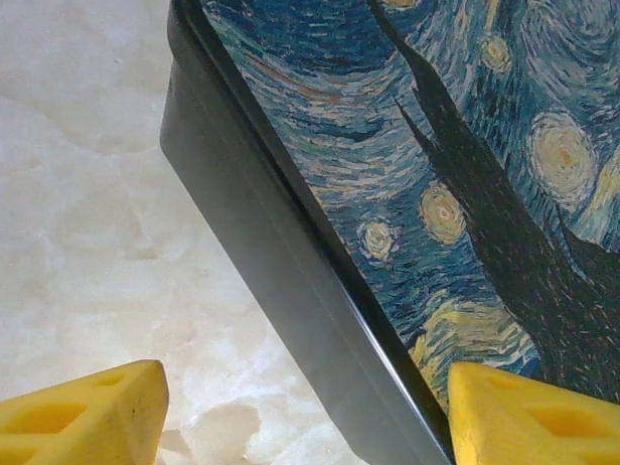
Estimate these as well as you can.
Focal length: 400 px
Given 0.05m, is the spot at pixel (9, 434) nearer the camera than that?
No.
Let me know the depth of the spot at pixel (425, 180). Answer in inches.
4.1in.
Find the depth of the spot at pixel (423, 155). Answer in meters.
0.104m.
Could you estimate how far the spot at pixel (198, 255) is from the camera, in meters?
0.158m.
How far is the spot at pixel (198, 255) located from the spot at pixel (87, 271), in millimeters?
40mm.
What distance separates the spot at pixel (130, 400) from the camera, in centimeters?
7.6cm.
